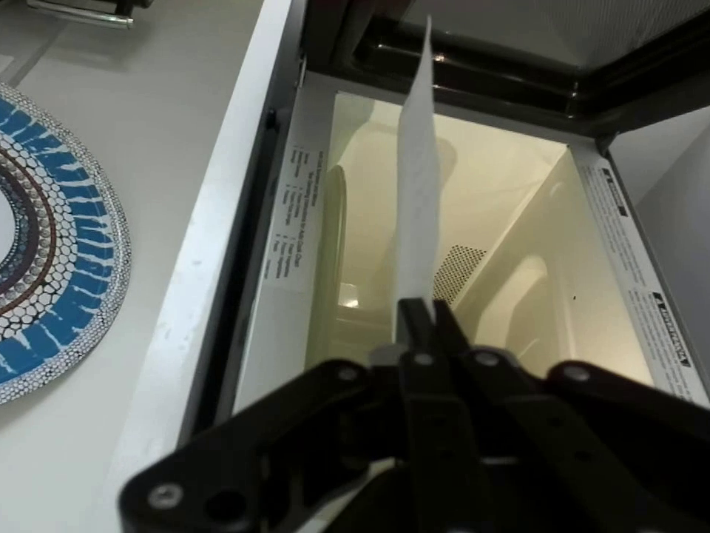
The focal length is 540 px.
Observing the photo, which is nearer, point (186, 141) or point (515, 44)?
point (515, 44)

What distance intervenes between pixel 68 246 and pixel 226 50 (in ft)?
1.852

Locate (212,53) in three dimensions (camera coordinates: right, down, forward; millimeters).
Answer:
(-267, -397, 998)

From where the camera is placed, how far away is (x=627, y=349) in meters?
0.338

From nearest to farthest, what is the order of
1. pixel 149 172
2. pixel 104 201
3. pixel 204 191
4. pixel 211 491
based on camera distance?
pixel 211 491 < pixel 204 191 < pixel 104 201 < pixel 149 172

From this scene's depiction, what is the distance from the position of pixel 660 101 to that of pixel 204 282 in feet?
1.049

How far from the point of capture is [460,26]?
0.365 meters

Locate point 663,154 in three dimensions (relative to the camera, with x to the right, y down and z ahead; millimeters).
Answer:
(287, -105, 527)

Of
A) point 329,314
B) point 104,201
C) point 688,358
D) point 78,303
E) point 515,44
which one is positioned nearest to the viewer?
point 329,314

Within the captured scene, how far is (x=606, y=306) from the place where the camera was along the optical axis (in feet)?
1.200

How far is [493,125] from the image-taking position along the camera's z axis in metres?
0.439

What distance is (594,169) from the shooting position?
44.0 cm

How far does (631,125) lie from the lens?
1.355 ft

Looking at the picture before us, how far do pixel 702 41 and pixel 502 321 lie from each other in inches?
11.17

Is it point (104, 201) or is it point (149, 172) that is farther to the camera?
point (149, 172)

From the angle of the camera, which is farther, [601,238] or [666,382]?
[601,238]

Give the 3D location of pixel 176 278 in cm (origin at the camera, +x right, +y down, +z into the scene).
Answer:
(-7.3, 0.5, 21.8)

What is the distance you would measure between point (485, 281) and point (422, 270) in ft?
1.352

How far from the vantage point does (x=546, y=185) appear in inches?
18.67

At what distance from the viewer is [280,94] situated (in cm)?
39.8

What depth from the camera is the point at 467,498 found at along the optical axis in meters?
0.076

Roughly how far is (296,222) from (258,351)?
9.1 cm

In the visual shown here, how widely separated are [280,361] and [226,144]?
0.377 feet
